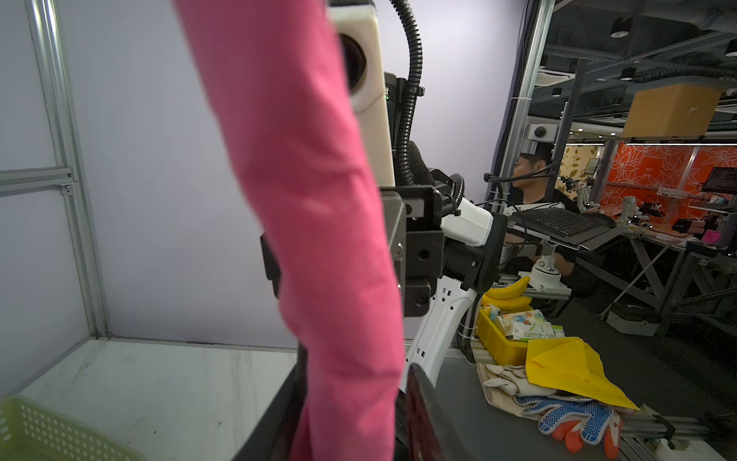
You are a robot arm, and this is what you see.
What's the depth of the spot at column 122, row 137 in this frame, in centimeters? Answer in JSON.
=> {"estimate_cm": 57.8}
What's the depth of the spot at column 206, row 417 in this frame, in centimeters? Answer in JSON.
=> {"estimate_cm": 51.7}
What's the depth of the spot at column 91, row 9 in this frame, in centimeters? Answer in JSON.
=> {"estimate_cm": 50.7}
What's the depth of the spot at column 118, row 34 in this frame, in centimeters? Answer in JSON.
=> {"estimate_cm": 52.4}
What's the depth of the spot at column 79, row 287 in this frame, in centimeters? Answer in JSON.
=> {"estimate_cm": 64.1}
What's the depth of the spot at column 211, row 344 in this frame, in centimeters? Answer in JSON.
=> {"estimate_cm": 70.4}
